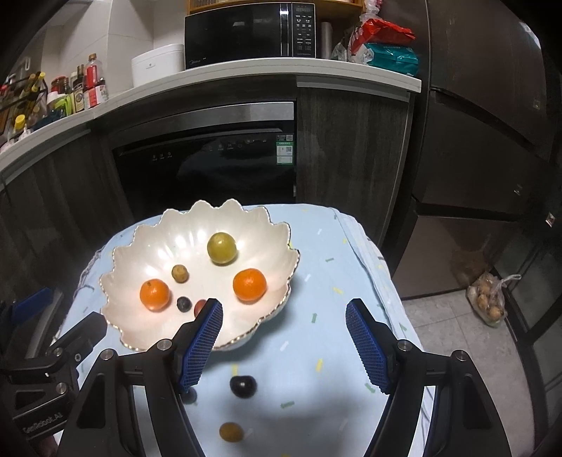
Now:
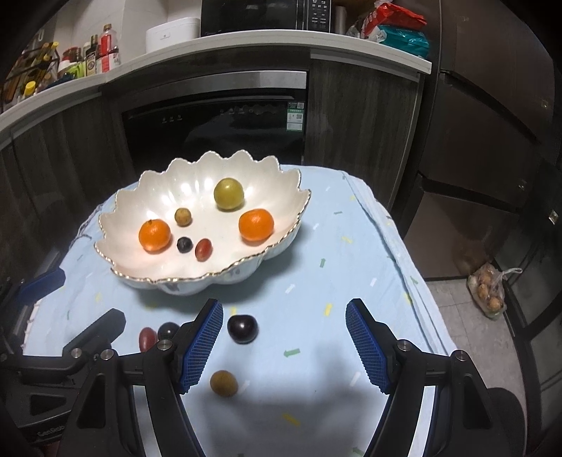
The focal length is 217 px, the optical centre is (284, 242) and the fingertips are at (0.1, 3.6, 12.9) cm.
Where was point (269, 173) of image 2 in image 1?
[260, 224]
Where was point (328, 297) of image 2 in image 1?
[319, 352]
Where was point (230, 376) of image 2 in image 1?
[236, 426]
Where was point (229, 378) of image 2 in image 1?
[235, 428]
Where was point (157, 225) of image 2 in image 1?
[156, 287]
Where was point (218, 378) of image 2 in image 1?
[226, 428]
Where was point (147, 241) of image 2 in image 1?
[148, 302]
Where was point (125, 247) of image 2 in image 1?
[128, 307]
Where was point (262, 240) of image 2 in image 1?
[256, 299]
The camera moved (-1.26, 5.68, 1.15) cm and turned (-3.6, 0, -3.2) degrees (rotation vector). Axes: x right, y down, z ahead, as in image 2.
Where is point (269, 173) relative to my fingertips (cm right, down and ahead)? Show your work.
Match in image 1: (260, 224)
Lens distortion: too large to triangulate
Depth ≈ 32.6 cm
Right of the camera ≈ -2.3 cm
Down from the camera ≈ -10.8 cm
From the fingertips = (right, down, depth) − fingertips = (-2.3, -10.8, 32.6) − (0.1, 3.6, 12.9) = (-2.4, -14.4, 19.7) cm
Between the fingers? no
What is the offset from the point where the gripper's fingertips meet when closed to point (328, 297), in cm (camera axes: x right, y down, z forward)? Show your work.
Match in image 1: (319, 352)
Lens distortion: too large to triangulate
Depth ≈ 21.9 cm
Right of the camera ≈ 4.6 cm
Down from the camera ≈ 5.8 cm
From the fingertips = (right, down, depth) − fingertips = (4.6, 5.8, 21.9) − (0.1, 3.6, 12.9) = (4.5, 2.2, 9.0) cm
Between the fingers? no
